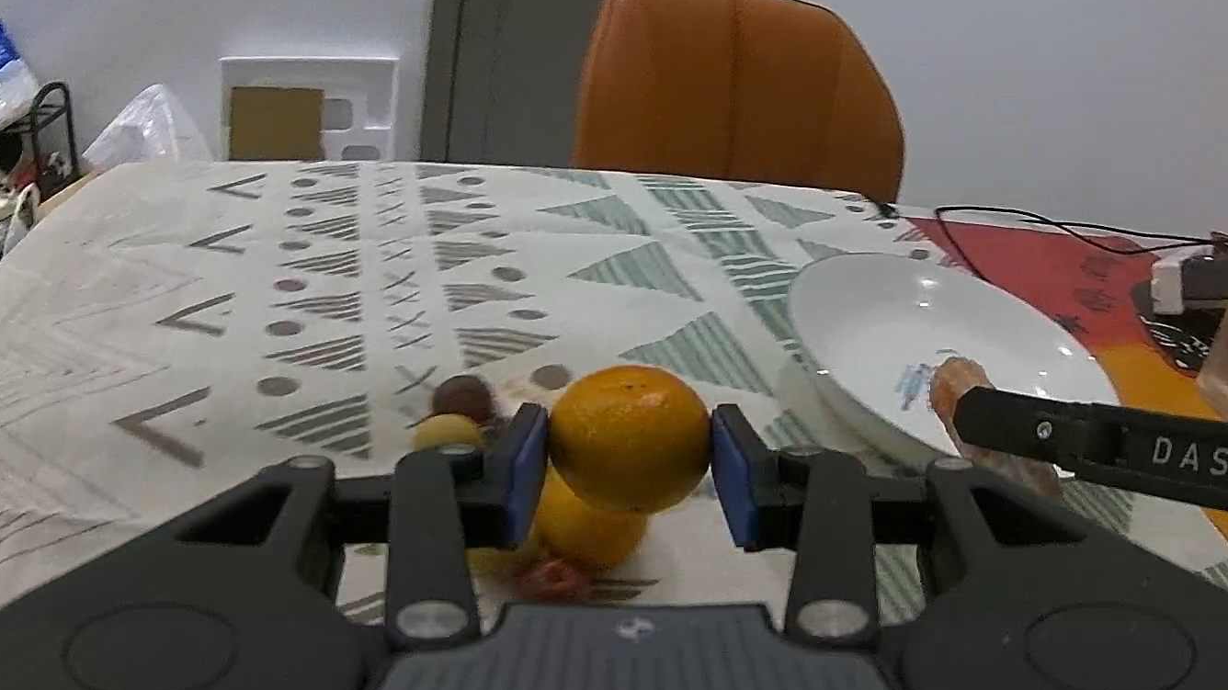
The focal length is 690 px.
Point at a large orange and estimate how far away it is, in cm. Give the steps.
Location: (628, 433)
Endpoints: (629, 366), (629, 510)
Size in pixels = 510 − 366 = 144 px
True size ≈ 3.2 cm
Distance from the camera = focal length × true size / size in pixels = 690 × 3.2 / 144 = 15.3 cm
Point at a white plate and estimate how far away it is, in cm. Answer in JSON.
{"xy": [878, 322], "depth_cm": 39.7}
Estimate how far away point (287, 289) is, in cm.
33.8
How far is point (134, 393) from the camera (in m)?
0.24
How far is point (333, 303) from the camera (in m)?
0.34
